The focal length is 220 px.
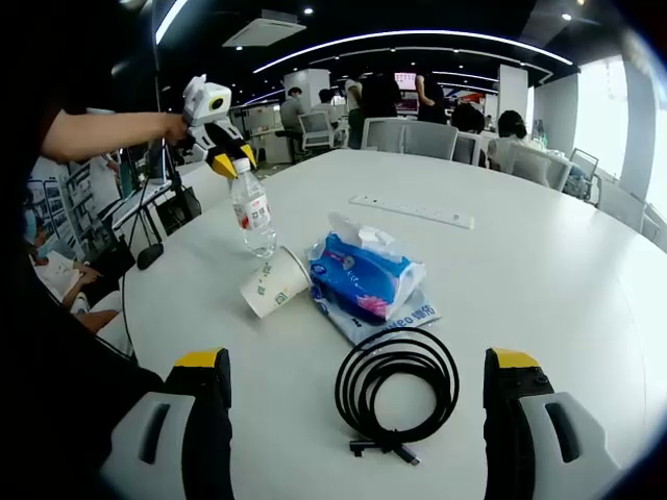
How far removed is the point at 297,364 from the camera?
0.23 metres

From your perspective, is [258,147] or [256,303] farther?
[258,147]

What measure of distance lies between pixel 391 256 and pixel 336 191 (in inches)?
16.65

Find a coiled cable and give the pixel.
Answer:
[396, 386]

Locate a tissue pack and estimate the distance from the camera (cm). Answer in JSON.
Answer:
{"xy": [368, 277], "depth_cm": 26.1}

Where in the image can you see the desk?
(542, 271)

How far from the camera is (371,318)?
10.13 inches

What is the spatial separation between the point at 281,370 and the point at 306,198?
1.571ft

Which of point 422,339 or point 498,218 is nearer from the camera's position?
point 422,339

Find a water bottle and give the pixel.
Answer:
[252,214]

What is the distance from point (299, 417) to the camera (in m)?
0.17

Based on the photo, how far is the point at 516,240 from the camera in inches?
15.05

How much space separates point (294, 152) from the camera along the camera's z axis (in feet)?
10.93

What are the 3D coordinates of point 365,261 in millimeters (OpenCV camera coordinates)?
(17, 8, 266)

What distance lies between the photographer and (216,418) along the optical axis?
1.90 inches

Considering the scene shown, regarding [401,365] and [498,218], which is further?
[498,218]

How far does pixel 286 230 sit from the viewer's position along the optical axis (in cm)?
46.1

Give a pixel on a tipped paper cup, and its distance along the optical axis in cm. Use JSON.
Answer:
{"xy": [274, 283], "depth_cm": 25.8}

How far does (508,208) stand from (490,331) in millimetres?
444

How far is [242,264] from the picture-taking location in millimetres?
379

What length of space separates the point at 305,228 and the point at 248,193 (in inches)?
6.58

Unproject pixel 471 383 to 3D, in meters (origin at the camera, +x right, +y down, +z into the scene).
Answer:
(0.131, 0.141, 0.184)
